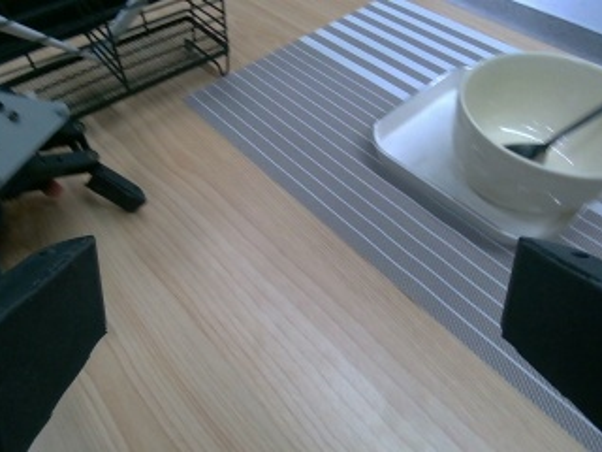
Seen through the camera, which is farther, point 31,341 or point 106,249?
point 106,249

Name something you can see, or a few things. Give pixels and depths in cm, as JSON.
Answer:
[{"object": "rack", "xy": [140, 44], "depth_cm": 42.4}, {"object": "bowl", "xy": [557, 132], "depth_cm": 31.8}]

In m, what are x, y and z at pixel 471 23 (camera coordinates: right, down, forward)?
(0.185, -0.222, 0.463)

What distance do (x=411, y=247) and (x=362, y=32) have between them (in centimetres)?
27.4

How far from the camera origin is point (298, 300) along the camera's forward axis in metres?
0.260

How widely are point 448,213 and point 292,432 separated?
0.183m

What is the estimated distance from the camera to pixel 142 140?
342 millimetres

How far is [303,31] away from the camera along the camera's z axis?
449 millimetres

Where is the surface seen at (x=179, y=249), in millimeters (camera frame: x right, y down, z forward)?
(-85, 16, 280)

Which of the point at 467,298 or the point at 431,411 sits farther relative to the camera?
the point at 467,298

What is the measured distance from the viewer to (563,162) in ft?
1.029

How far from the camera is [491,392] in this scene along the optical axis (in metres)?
0.232

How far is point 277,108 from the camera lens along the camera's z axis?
14.51 inches

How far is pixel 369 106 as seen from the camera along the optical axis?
373mm

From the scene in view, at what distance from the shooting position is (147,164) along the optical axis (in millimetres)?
326

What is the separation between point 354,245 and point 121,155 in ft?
0.675

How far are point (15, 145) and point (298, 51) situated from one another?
31.1cm
